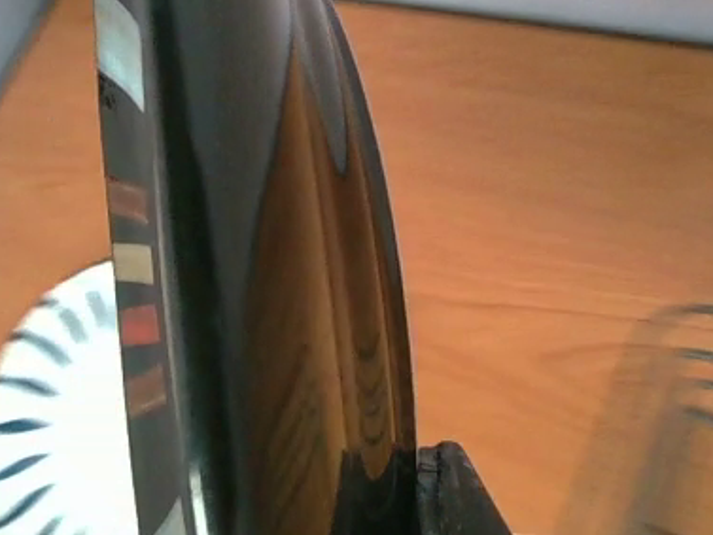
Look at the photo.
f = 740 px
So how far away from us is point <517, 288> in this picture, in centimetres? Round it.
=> I'd estimate 41 cm.
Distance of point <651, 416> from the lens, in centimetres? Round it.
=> Roughly 37 cm from the viewpoint.
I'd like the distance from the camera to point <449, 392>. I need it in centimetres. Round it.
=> It's 41 cm away.
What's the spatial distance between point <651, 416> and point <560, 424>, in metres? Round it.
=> Roughly 0.04 m.
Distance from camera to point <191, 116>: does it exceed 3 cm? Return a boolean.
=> true
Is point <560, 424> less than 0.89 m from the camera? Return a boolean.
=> true
